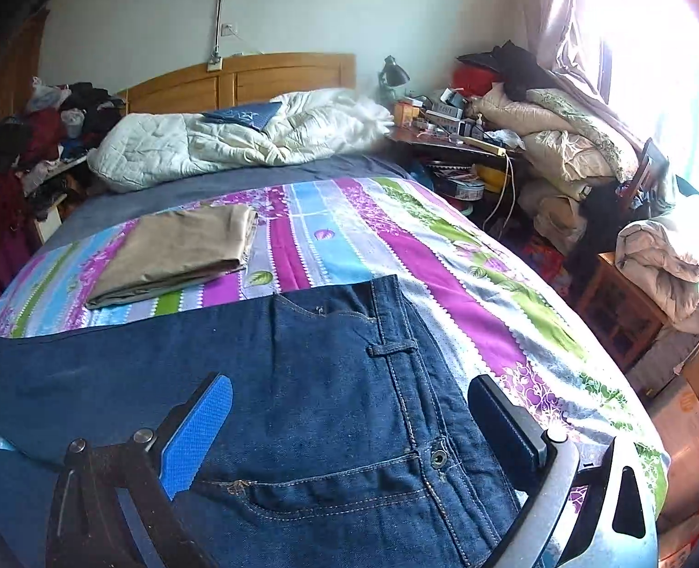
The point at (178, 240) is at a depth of 48 cm.
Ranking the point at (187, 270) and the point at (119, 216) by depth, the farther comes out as the point at (119, 216).
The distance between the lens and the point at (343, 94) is 130 cm.
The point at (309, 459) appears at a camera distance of 19 cm.
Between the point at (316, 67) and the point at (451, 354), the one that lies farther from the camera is the point at (316, 67).
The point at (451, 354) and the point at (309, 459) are 19 cm apart.
